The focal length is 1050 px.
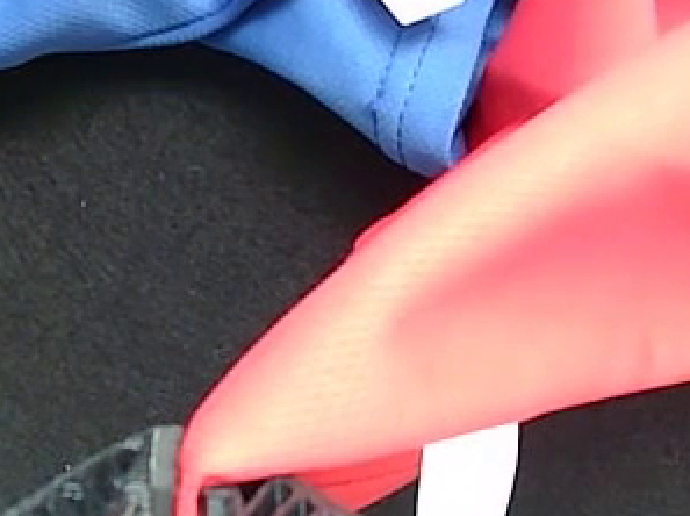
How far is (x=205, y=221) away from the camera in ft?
0.743

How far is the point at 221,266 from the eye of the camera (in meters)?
0.228

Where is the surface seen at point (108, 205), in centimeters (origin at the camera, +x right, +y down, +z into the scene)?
(-5.2, -1.1, 22.8)

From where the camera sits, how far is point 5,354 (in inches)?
9.22

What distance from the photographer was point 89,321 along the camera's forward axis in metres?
0.232

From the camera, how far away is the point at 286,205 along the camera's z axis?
222 mm

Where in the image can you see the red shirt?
(670,212)

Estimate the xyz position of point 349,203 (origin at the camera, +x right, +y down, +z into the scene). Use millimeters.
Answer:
(1, -11, 218)

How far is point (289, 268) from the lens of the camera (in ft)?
0.733

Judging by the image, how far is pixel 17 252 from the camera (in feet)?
0.756

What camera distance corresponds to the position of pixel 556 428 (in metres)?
0.228
